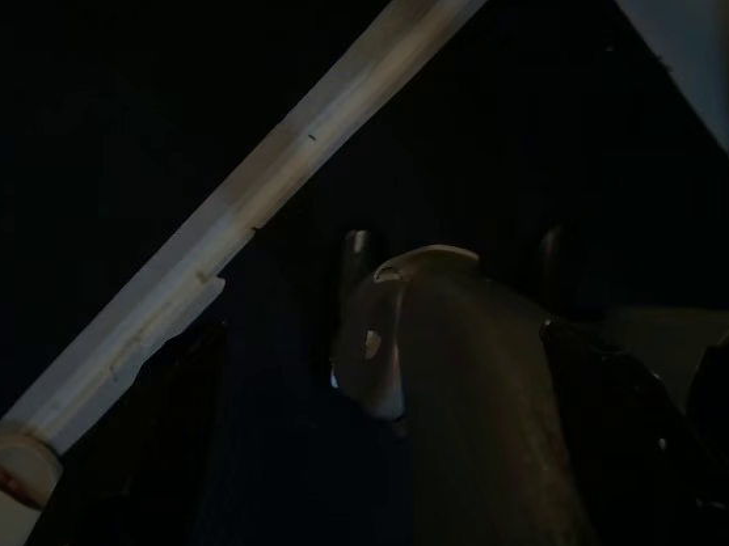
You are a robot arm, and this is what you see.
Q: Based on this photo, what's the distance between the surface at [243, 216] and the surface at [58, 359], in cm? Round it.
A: 27
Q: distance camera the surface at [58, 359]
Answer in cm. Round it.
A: 59
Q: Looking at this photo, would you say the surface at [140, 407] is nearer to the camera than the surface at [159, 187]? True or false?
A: true
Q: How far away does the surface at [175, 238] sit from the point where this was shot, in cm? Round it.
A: 60
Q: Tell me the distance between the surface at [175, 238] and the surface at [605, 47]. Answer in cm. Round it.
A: 55
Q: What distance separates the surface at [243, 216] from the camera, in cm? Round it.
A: 61
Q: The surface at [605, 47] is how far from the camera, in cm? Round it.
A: 64
